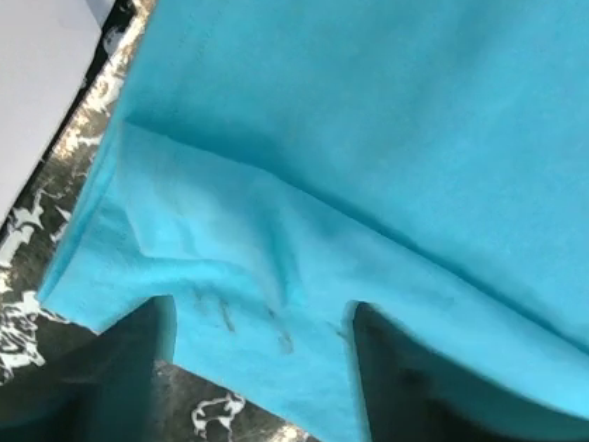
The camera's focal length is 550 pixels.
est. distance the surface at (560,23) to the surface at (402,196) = 69 mm.
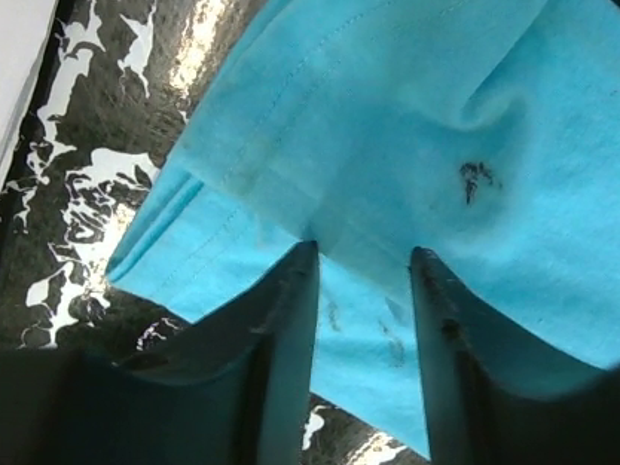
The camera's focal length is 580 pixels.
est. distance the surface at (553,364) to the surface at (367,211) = 84 mm.
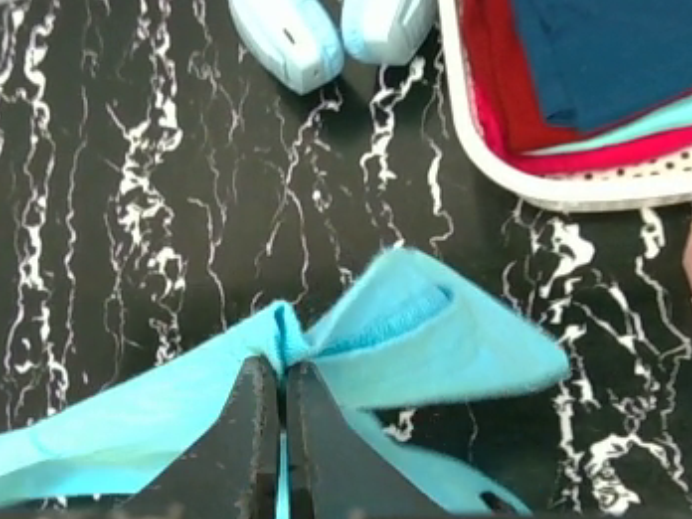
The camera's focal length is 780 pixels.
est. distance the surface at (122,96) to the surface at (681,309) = 498 mm.
